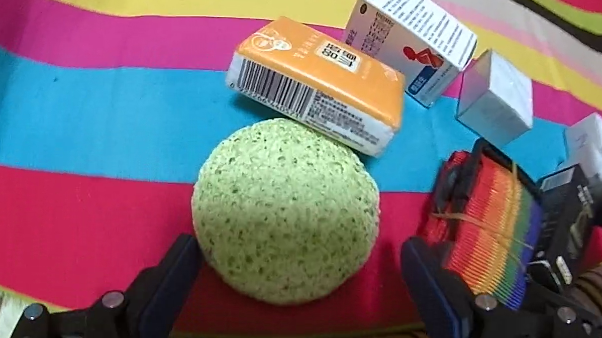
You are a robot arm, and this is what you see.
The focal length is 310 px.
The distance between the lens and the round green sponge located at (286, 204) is 4.8 inches.
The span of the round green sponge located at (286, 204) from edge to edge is 3.0 inches.
